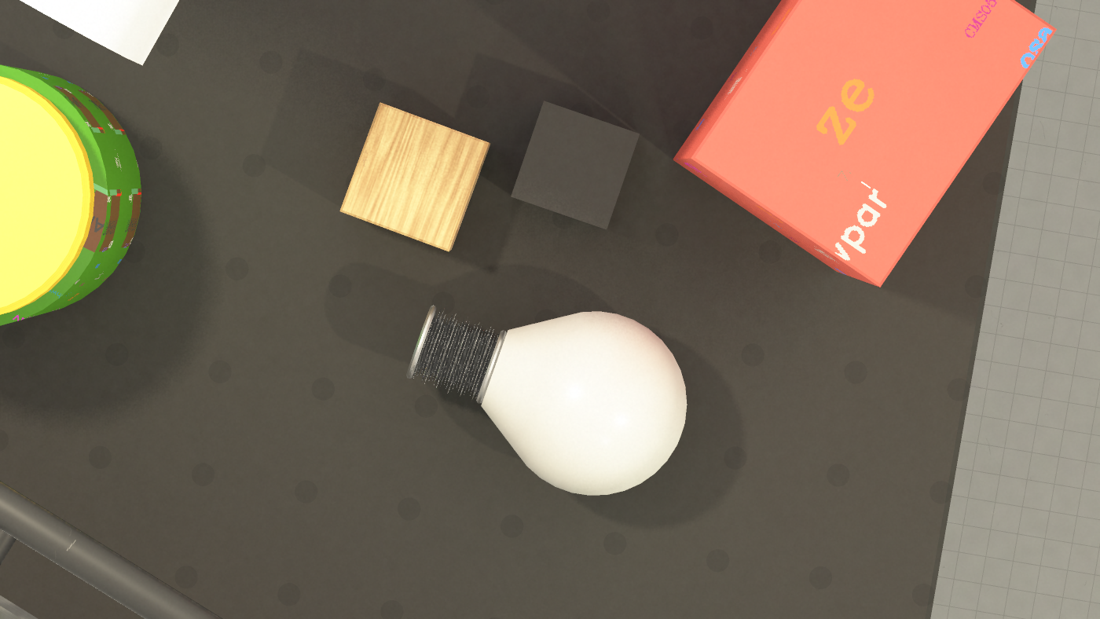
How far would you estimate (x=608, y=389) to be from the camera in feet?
4.108

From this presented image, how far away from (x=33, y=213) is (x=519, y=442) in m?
0.182

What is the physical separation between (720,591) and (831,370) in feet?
0.268

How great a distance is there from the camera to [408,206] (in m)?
1.271

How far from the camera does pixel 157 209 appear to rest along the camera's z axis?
1309mm

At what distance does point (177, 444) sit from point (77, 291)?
8.8cm

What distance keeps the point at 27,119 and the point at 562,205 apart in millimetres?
186

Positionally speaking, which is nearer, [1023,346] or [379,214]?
[379,214]

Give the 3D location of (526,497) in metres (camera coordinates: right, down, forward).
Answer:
(-0.008, 0.062, 1.312)

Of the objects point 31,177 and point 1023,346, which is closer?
point 31,177

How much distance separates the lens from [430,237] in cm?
127.2

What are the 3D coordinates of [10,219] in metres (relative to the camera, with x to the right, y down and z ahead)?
(-0.161, -0.027, 1.184)

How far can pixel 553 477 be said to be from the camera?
49.93 inches

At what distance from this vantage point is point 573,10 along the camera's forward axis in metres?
1.306

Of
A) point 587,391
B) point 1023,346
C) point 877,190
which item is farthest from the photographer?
point 1023,346

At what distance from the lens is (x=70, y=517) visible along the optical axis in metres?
1.312

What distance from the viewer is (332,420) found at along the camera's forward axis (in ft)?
4.301
